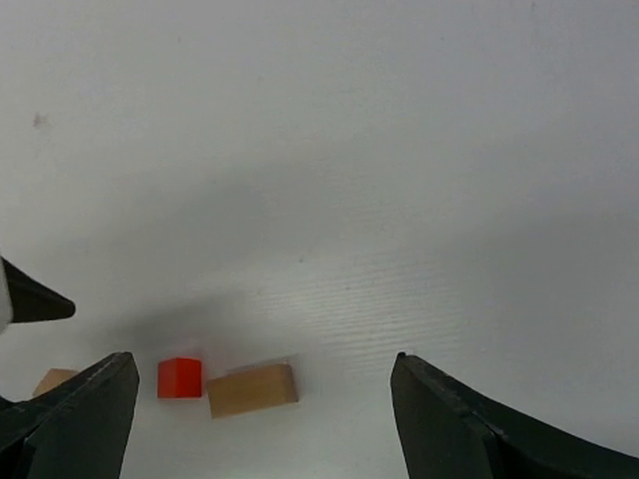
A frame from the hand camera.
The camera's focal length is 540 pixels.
Work out how long the wood block at <263, 387> is. [inches] Reply in plain English. Around 2.1 inches, longest side.
Need depth of the wood block at <263, 387> from the camera. [inches] Reply in plain English. That's 12.8 inches.
Estimate the wood block at <263, 387>'s real width, not how big it looks in the image. [inches] Reply in plain English. Best guess: 0.9 inches.
